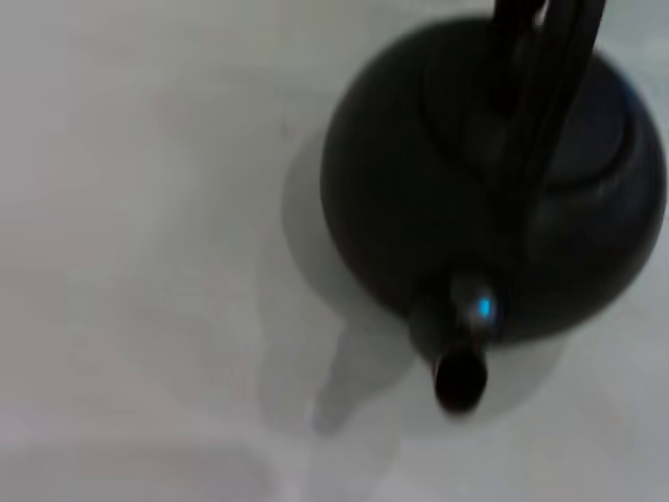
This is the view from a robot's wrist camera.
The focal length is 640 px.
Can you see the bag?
No.
Where in the image do you see a teapot, and how far from the camera (in centimetres)?
418,187, 22.2 centimetres
